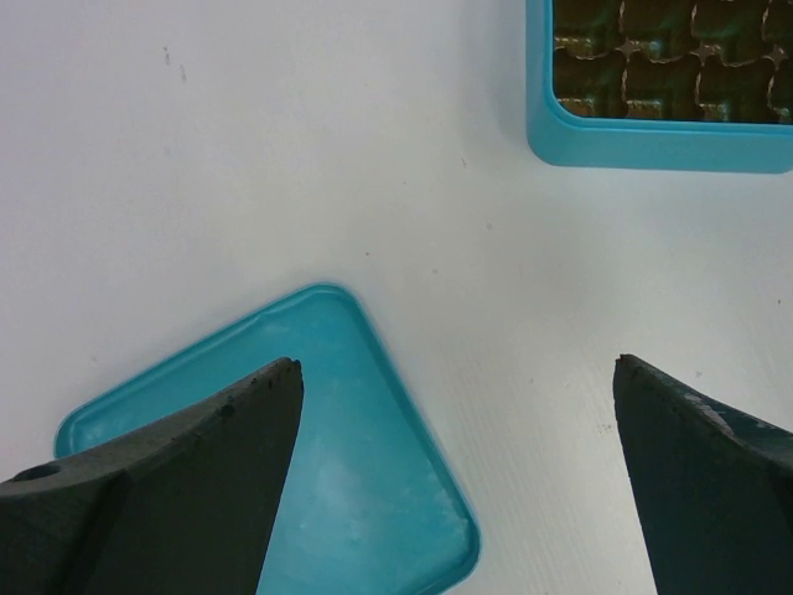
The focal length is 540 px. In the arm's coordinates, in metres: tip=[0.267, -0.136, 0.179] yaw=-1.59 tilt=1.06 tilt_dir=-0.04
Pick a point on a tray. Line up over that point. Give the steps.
Tray: at (376, 533)
Going straight down, the gripper lands at: (452, 380)
Error right in the image ≈ -0.043 m
Error up in the image ≈ -0.086 m
Image right, in the arm's axes = (cos(yaw), sin(yaw)) = (cos(-1.59), sin(-1.59)) = (-0.019, -1.000)
Image up, in the arm's axes = (-sin(yaw), cos(yaw)) = (1.000, -0.019)
Move = error right × image right + error up × image up = -0.043 × (-0.019, -1.000) + (-0.086) × (1.000, -0.019) = (-0.085, 0.045) m
Goal = tip + move = (0.267, -0.136) + (-0.085, 0.045) = (0.182, -0.091) m
Length of the move = √((-0.085)² + 0.045²) = 0.096 m
Lined up already (within 0.02 m)? 0.096 ≥ 0.02, so no
